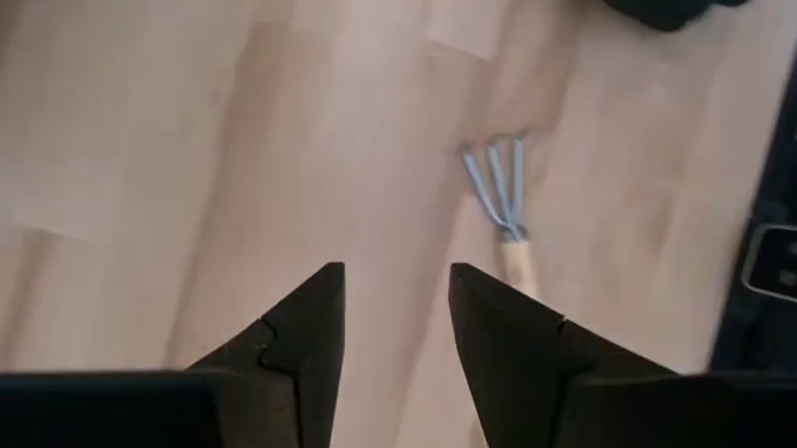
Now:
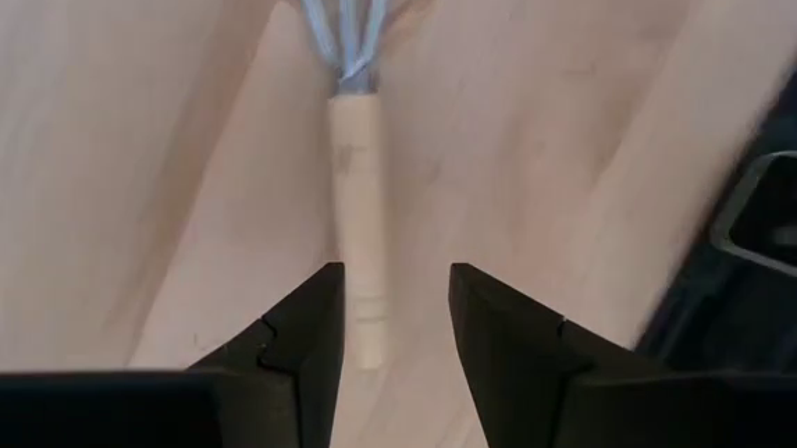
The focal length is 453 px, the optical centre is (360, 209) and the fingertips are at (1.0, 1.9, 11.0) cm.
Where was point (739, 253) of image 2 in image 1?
[760, 291]
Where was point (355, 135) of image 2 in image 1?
[518, 260]
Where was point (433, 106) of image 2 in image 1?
[555, 234]
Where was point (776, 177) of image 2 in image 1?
[771, 240]
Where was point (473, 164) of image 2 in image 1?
[581, 263]
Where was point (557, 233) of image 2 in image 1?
[637, 296]
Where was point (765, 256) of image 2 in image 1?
[777, 293]
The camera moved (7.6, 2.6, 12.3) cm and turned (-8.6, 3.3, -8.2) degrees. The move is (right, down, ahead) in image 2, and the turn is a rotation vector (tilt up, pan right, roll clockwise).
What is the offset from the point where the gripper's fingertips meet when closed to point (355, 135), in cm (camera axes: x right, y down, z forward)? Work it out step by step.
Same point in image 1: (518, 260)
Lens distortion: small
Corrected for the turn = (518, 260) rotated by (8.6, -3.3, 8.2) degrees = (484, 211)
Shift in x = 484 - 355 = 129 px
Pixels from centre = 484 - 360 = 124 px
Depth = (focal length * move right - pixels from centre * move ahead) / shift = (453 * 7.6 - 124 * 12.3) / 129 = (3442.8 - 1525.2) / 129 = 1917.6 / 129 = 14.9 cm
Right of the camera = (x - centre x) * depth / focal length = (355 - 360) * 14.9 / 453 = -0.2 cm
Down from the camera = (y - centre y) * depth / focal length = (135 - 209) * 14.9 / 453 = -2.4 cm
Offset = (right, down, depth) - fingertips = (-0.2, -2.4, 14.9) - (1.0, 1.9, 11.0) = (-1.2, -4.3, 3.9) cm
If I closed now, would that point be between the fingertips? no
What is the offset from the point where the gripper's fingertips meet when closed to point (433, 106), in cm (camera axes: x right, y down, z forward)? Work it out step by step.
Same point in image 1: (555, 234)
Lens distortion: small
Corrected for the turn = (555, 234) rotated by (8.6, -3.3, 8.2) degrees = (524, 191)
Shift in x = 524 - 433 = 91 px
Pixels from centre = 524 - 360 = 164 px
Depth = (focal length * move right - pixels from centre * move ahead) / shift = (453 * 7.6 - 164 * 12.3) / 91 = (3442.8 - 2017.2) / 91 = 1425.6 / 91 = 15.7 cm
Right of the camera = (x - centre x) * depth / focal length = (433 - 360) * 15.7 / 453 = 2.5 cm
Down from the camera = (y - centre y) * depth / focal length = (106 - 209) * 15.7 / 453 = -3.6 cm
Offset = (right, down, depth) - fingertips = (2.5, -3.6, 15.7) - (1.0, 1.9, 11.0) = (1.5, -5.5, 4.7) cm
If I closed now, would that point be between the fingertips? no
